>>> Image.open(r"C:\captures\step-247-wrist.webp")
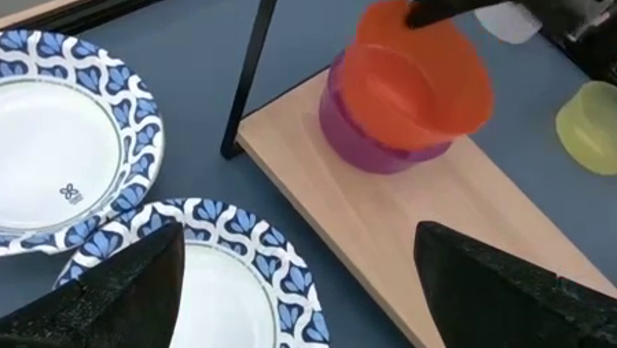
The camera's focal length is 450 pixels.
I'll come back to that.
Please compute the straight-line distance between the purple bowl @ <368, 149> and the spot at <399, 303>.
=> approx 120 mm
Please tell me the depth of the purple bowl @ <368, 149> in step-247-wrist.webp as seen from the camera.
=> About 357 mm from the camera.
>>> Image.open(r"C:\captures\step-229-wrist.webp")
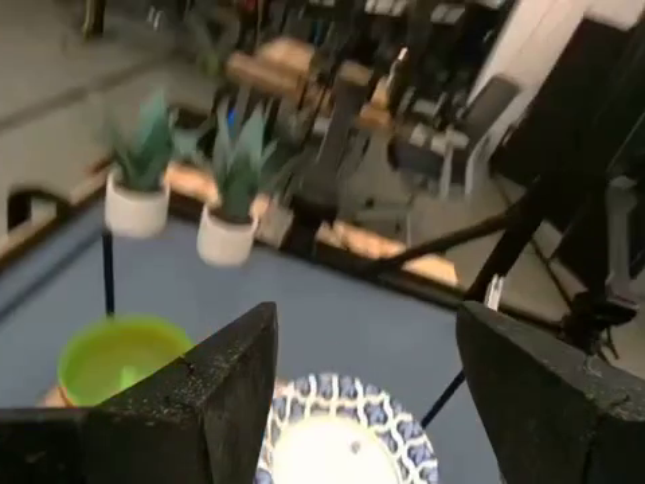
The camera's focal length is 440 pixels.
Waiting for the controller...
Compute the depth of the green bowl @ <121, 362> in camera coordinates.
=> 445 mm, roughly.
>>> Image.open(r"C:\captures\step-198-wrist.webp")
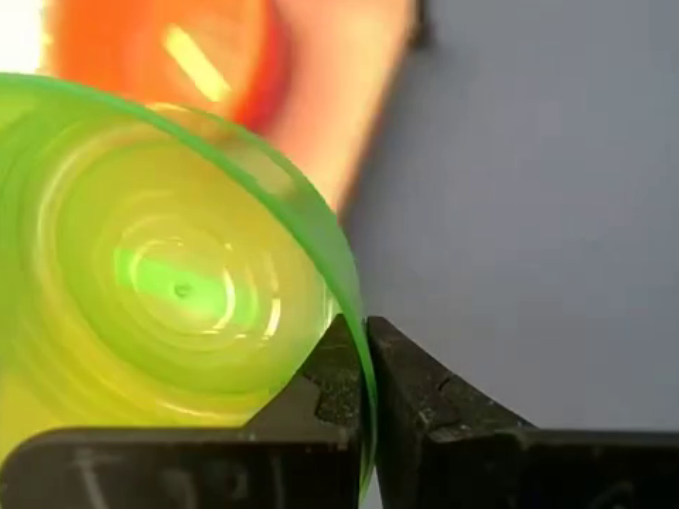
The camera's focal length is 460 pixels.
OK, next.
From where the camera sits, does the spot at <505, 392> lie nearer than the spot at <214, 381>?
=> no
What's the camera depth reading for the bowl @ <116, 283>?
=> The camera is 128 mm from the bowl @ <116, 283>.
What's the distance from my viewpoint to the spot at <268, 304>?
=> Looks like 125 mm.
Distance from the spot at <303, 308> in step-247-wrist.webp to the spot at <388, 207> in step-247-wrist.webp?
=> 117 mm
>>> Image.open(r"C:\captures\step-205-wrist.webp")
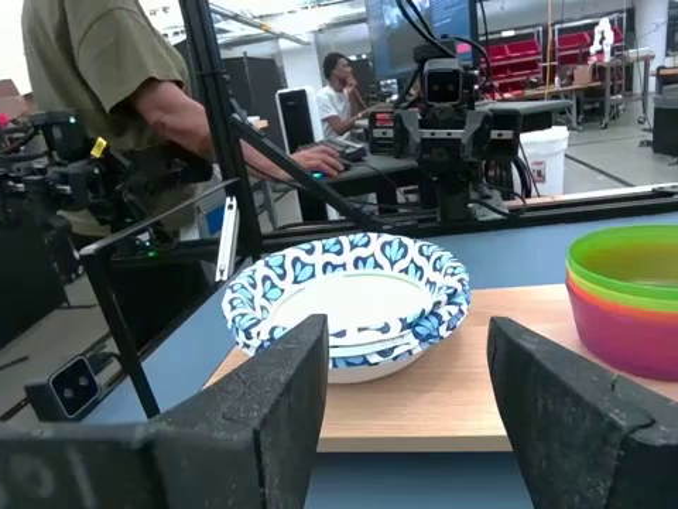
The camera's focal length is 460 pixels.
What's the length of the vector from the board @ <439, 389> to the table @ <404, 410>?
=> I'd say 31 mm.
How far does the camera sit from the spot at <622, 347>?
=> Its depth is about 276 mm.
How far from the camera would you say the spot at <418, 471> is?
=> It's 294 mm away.
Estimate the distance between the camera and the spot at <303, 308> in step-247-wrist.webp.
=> Depth: 328 mm.
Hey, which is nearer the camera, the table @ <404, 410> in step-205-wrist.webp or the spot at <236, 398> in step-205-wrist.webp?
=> The spot at <236, 398> in step-205-wrist.webp is in front.
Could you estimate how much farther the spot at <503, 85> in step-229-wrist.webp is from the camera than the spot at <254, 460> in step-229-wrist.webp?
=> The spot at <503, 85> in step-229-wrist.webp is 2503 mm farther back.
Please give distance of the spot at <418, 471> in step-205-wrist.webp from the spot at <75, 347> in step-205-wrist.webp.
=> 2740 mm or so.
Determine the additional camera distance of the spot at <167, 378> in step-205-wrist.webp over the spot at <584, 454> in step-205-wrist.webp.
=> 409 mm farther.
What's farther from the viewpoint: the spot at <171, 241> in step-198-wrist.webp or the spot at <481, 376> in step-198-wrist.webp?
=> The spot at <481, 376> in step-198-wrist.webp is further away.
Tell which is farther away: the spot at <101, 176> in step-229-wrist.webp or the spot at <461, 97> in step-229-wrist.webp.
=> the spot at <461, 97> in step-229-wrist.webp
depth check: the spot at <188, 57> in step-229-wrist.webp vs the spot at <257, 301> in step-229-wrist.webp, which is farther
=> The spot at <188, 57> in step-229-wrist.webp lies farther out.
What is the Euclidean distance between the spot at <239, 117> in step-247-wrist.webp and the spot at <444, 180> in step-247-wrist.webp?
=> They're about 203 mm apart.
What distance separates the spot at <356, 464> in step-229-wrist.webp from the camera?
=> The spot at <356, 464> in step-229-wrist.webp sits about 452 mm away.
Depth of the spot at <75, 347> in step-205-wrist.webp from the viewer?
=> 2559 mm.
